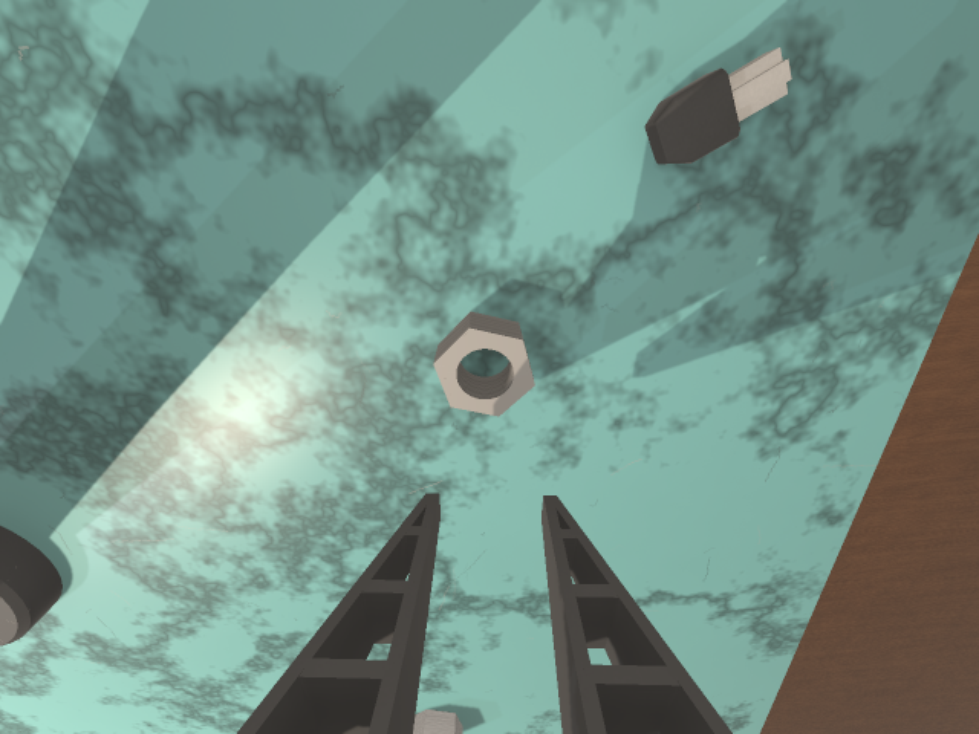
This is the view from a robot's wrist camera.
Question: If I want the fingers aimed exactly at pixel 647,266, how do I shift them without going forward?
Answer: right 5.5 cm, then up 6.8 cm

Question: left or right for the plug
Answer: right

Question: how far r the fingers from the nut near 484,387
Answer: 4.3 cm

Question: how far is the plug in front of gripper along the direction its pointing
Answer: 3.4 cm

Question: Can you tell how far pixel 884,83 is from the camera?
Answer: 11.4 cm

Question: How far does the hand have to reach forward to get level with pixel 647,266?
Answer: 4.6 cm

